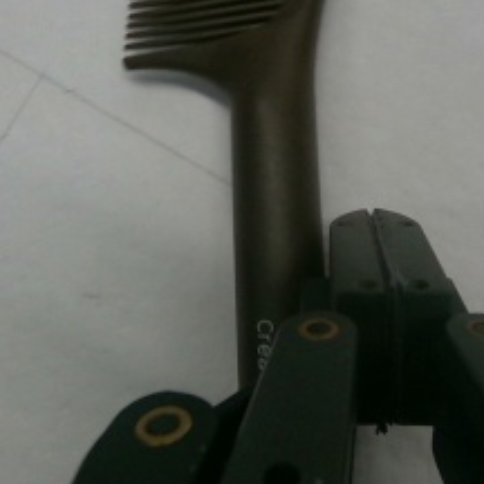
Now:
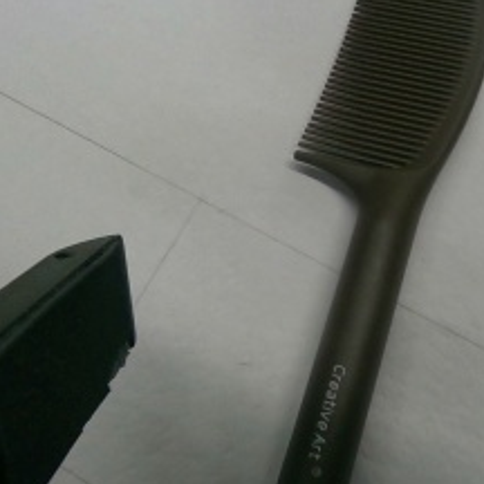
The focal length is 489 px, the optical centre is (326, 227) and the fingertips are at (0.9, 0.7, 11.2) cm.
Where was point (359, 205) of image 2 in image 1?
[227, 95]
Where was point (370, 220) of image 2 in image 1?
[247, 105]
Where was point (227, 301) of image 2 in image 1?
[70, 213]
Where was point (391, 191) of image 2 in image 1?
[259, 60]
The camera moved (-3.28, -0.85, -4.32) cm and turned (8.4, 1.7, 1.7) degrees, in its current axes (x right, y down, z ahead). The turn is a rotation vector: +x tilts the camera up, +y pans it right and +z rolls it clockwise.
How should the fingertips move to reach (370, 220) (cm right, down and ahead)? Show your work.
Match in image 1: (247, 105)
Lens distortion: small
Corrected for the turn = (247, 105) rotated by (-8.4, -1.7, -1.7) degrees = (232, 181)
Disparity in x = 232 - 370 = -138 px
Pixels from centre = 232 - 326 = -94 px
Depth = (focal length × move right - pixels from centre × move ahead) / disparity = (489 × (-3.28) - (-94) × (-4.32)) / (-138) = (-1603.92 - 406.08) / (-138) = -2010 / (-138) = 14.6 cm
Right of the camera = (x - centre x) × depth / focal length = (370 - 326) × 14.6 / 489 = 1.3 cm
Down from the camera = (y - centre y) × depth / focal length = (220 - 227) × 14.6 / 489 = -0.2 cm
Offset = (right, down, depth) - fingertips = (1.3, -0.2, 14.6) - (0.9, 0.7, 11.2) = (0.4, -0.9, 3.4) cm
If I closed now, would that point be between the fingertips? no
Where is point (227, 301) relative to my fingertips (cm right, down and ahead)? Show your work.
Match in image 1: (70, 213)
Lens distortion: small
Corrected for the turn = (70, 213) rotated by (-8.4, -1.7, -1.7) degrees = (50, 293)
Disparity in x = 50 - 227 = -177 px
Pixels from centre = 50 - 326 = -276 px
Depth = (focal length × move right - pixels from centre × move ahead) / disparity = (489 × (-3.28) - (-276) × (-4.32)) / (-177) = (-1603.92 - 1192.32) / (-177) = -2796.24 / (-177) = 15.8 cm
Right of the camera = (x - centre x) × depth / focal length = (227 - 326) × 15.8 / 489 = -3.2 cm
Down from the camera = (y - centre y) × depth / focal length = (301 - 227) × 15.8 / 489 = 2.4 cm
Offset = (right, down, depth) - fingertips = (-3.2, 2.4, 15.8) - (0.9, 0.7, 11.2) = (-4.1, 1.7, 4.6) cm
If I closed now, would that point be between the fingertips? no
